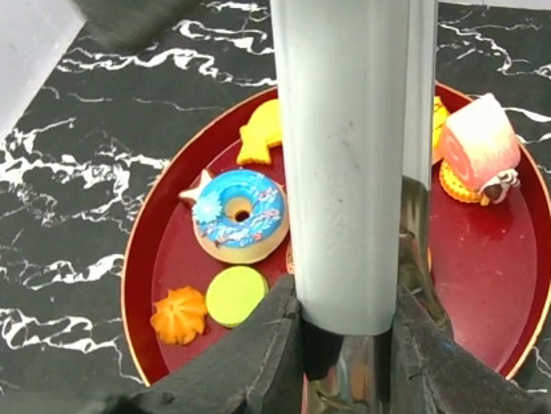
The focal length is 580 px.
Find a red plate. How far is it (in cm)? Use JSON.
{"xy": [490, 240], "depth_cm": 39.6}
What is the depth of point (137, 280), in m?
0.42
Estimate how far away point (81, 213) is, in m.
0.48
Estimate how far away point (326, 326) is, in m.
0.11
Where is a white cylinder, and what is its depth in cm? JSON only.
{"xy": [341, 0], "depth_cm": 7.0}
